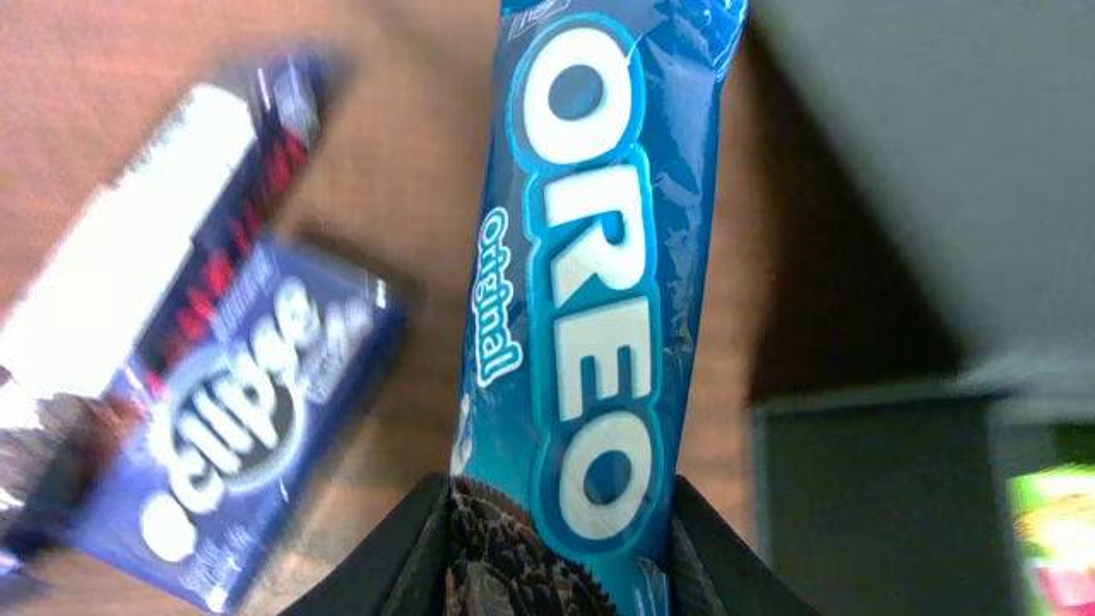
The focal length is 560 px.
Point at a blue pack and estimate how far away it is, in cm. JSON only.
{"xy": [609, 67], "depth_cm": 8.5}
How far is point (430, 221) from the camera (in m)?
0.16
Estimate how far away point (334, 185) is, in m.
0.16
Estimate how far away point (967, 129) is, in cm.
12.8
